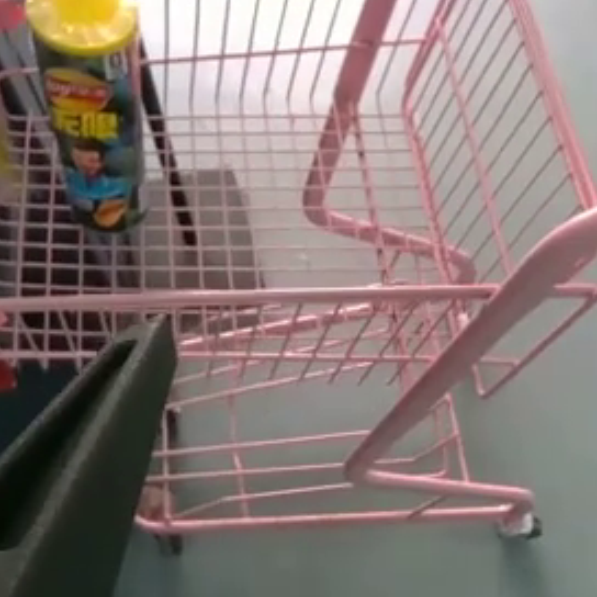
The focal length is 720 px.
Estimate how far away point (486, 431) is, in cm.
127.2
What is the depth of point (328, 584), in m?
1.136
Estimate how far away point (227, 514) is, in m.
1.121
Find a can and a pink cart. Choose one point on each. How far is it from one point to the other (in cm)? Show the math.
Can: pixel (80, 7), depth ≈ 47.0 cm
Pink cart: pixel (279, 268), depth ≈ 132.8 cm
Difference across the image ≈ 5.4 cm
Depth difference = 132.8 − 47.0 = 85.8 cm
Total distance = √(difference across the image² + depth difference²) = √(5.4² + 85.8²) = 86.0 cm
